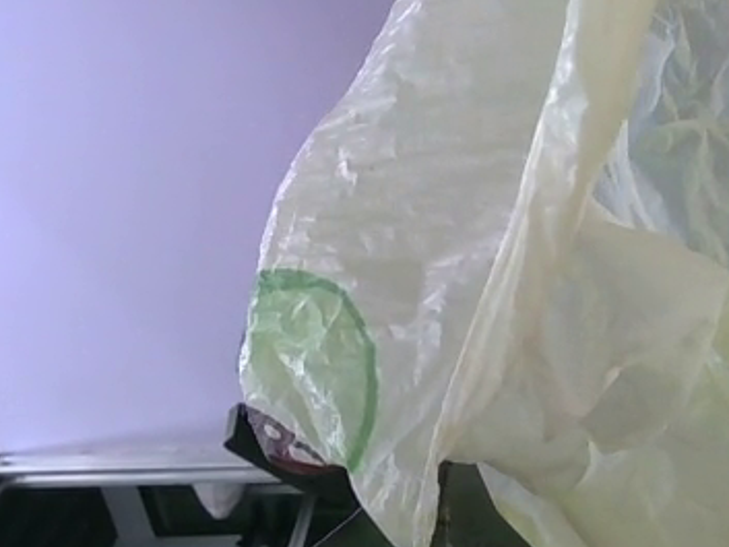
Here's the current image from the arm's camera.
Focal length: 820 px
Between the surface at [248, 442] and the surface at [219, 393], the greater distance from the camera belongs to the surface at [219, 393].
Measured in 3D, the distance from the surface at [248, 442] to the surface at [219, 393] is 21 cm.
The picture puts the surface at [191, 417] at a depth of 83 cm.
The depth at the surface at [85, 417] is 84 cm.
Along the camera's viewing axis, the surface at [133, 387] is 82 cm out.
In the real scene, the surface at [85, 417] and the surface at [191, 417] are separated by 10 cm, point to point.
